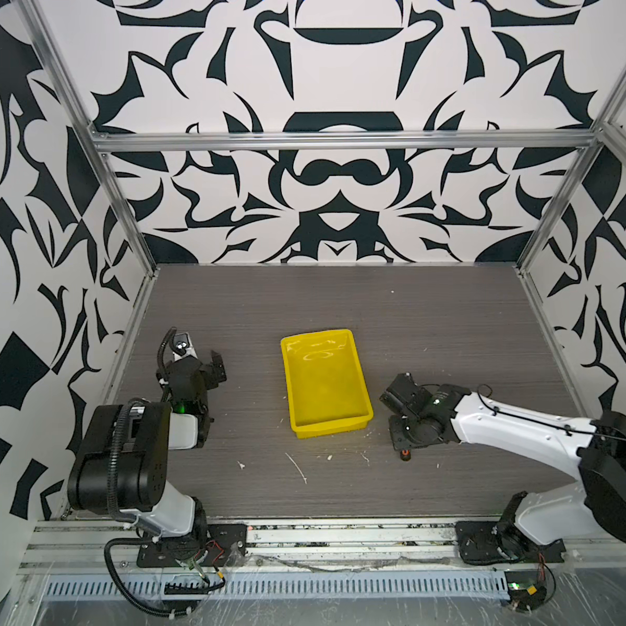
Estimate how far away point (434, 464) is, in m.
0.85
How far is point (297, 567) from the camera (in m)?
0.73
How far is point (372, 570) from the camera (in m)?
0.73
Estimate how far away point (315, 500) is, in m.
0.81
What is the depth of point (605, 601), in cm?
69.9
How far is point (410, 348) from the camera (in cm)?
104.5
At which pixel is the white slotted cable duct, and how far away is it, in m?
(456, 585), 0.716 m
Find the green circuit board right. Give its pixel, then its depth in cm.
(526, 592), 71.2 cm
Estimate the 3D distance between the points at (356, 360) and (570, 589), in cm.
57.4
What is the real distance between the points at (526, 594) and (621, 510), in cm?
41.5
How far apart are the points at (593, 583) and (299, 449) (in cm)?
59.3
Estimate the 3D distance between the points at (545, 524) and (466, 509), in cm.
23.3
